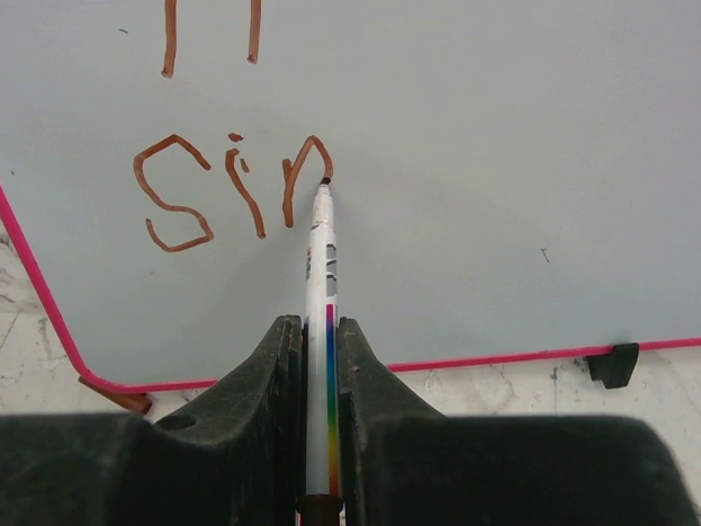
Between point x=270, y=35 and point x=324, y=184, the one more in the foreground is point x=270, y=35.
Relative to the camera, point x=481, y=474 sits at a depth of 3.1 centimetres.
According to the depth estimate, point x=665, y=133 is 20.3 centimetres from the camera.
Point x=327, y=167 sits 19.9 centimetres from the camera.
